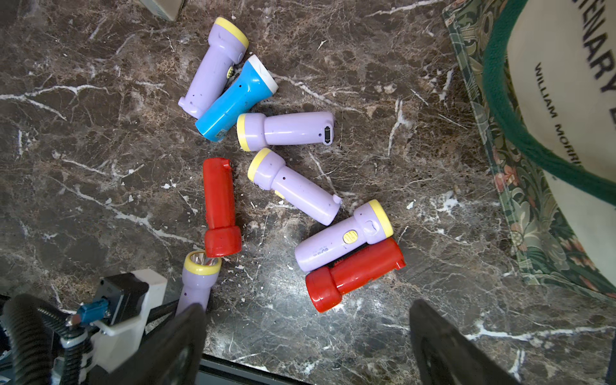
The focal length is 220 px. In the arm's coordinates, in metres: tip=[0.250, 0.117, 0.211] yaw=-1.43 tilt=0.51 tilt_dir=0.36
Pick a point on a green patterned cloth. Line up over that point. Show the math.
Green patterned cloth: at (555, 261)
Going straight down, the gripper lands at: (324, 241)
Gap right in the picture ≈ 0.247 m
Gap up in the picture ≈ -0.013 m
Picture right, in the arm's axes = (cos(yaw), sin(yaw)) = (cos(-1.43), sin(-1.43)) = (0.140, -0.990)
Picture up, in the arm's axes = (-sin(yaw), cos(yaw)) = (0.990, 0.140)
Move = gap right * picture right + gap up * picture up = 0.247 * (0.140, -0.990) + (-0.013) * (0.990, 0.140) = (0.022, -0.246) m
Target = tip + move = (0.250, 0.117) + (0.022, -0.246) = (0.272, -0.129) m
Length of the move = sqrt(0.022^2 + (-0.246)^2) = 0.247 m
Already lined up (within 0.02 m)? 0.247 >= 0.02, so no
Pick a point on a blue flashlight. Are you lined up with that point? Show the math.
Blue flashlight: at (255, 86)
Going straight down, the gripper lands at: (324, 241)
Gap right in the picture ≈ -0.087 m
Gap up in the picture ≈ 0.177 m
Picture right, in the arm's axes = (cos(yaw), sin(yaw)) = (cos(-1.43), sin(-1.43)) = (0.140, -0.990)
Picture up, in the arm's axes = (-sin(yaw), cos(yaw)) = (0.990, 0.140)
Move = gap right * picture right + gap up * picture up = -0.087 * (0.140, -0.990) + 0.177 * (0.990, 0.140) = (0.163, 0.111) m
Target = tip + move = (0.250, 0.117) + (0.163, 0.111) = (0.413, 0.228) m
Length of the move = sqrt(0.163^2 + 0.111^2) = 0.197 m
Lined up (within 0.02 m)? 0.197 >= 0.02, so no
